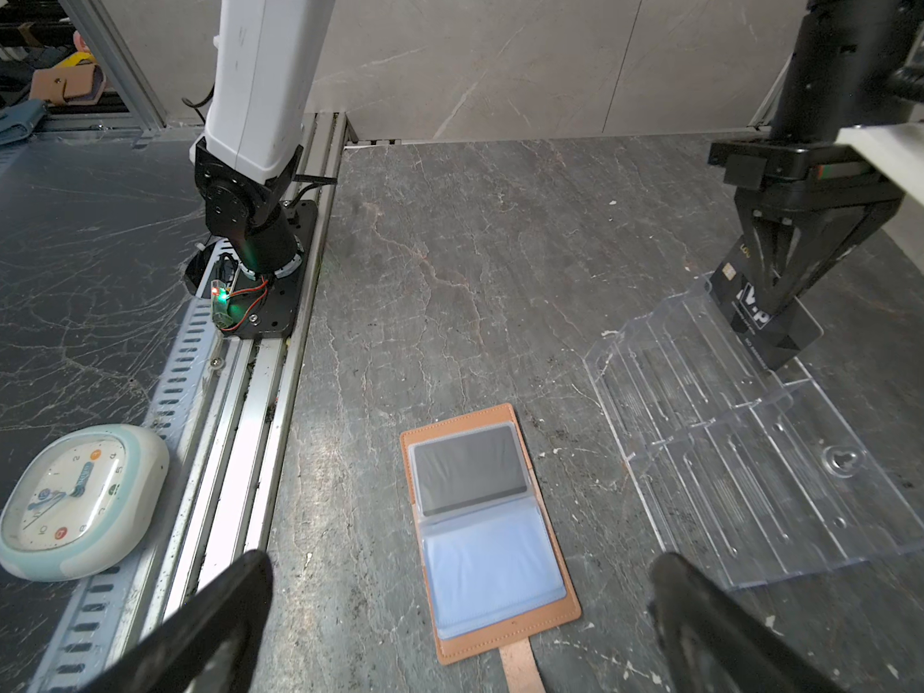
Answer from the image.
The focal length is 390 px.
With the gripper opened to 14 centimeters, will the alarm clock fit between the fingers? Answer: Yes
Estimate depth: the alarm clock. Answer: 28.3 centimeters
